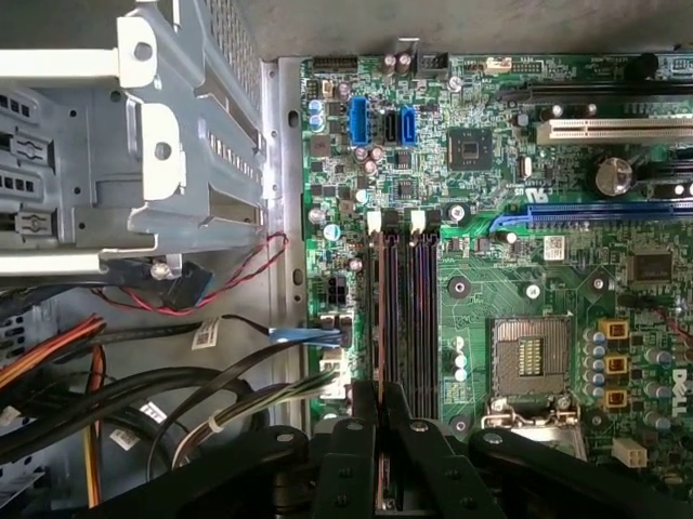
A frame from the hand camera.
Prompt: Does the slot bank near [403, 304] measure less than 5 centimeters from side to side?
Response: yep

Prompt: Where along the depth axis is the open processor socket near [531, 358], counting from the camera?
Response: approximately 22.8 centimeters

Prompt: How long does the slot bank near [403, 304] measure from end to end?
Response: approximately 8.7 centimeters

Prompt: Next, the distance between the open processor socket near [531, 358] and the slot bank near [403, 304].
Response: approximately 7.6 centimeters

